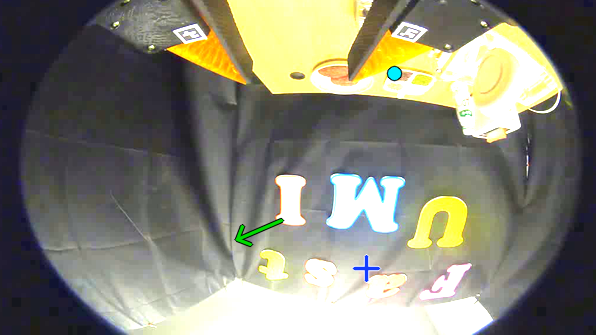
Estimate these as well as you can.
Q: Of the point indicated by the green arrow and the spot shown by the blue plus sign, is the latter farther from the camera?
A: No.
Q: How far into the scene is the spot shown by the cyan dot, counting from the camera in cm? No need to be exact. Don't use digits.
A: Forty-six centimetres.
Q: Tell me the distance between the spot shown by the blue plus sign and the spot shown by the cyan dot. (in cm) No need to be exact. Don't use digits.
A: One hundred seven centimetres.
